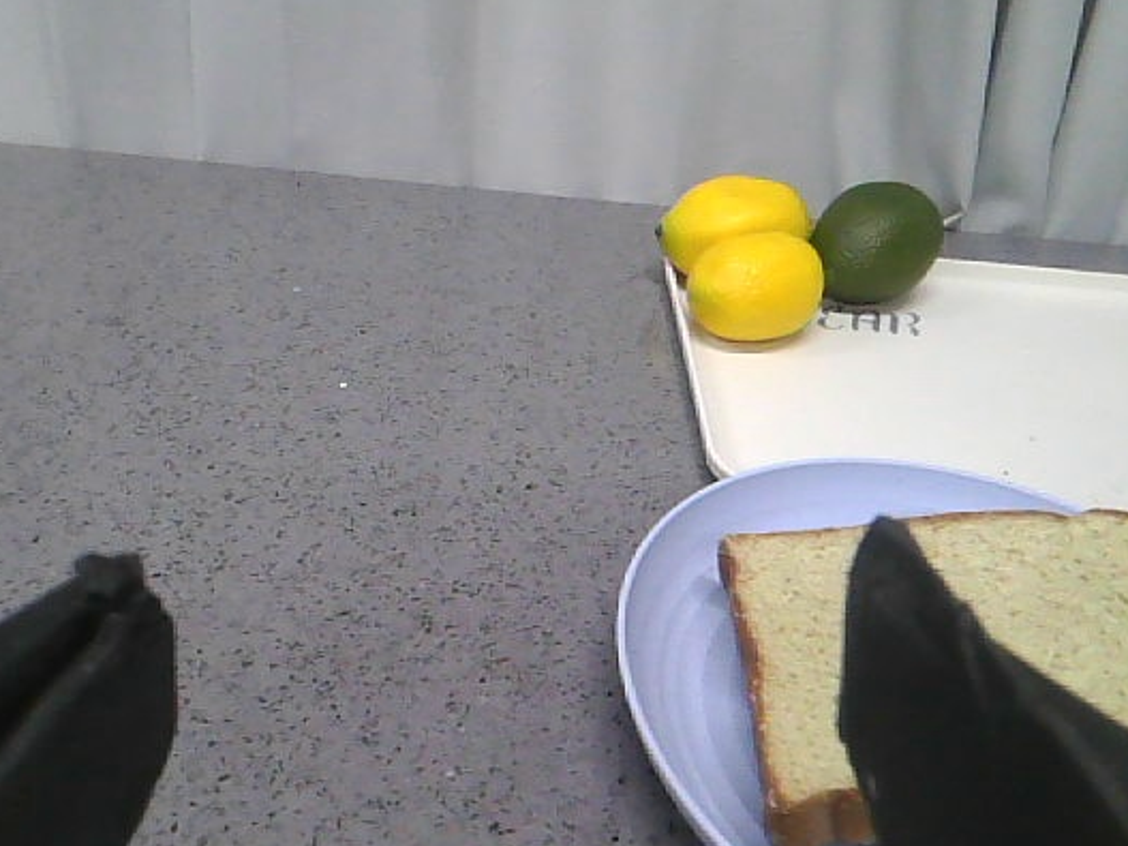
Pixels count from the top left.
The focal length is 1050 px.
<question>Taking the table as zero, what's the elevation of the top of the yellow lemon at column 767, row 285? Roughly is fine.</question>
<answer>5 centimeters.</answer>
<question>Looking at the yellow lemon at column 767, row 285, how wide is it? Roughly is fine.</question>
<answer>7 centimeters.</answer>
